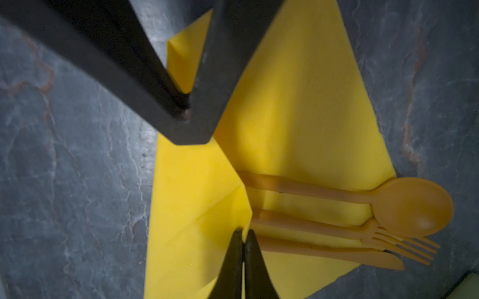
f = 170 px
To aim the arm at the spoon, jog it 4.6 inches to the right and 0.1 inches up.
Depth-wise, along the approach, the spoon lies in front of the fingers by 0.9 inches.
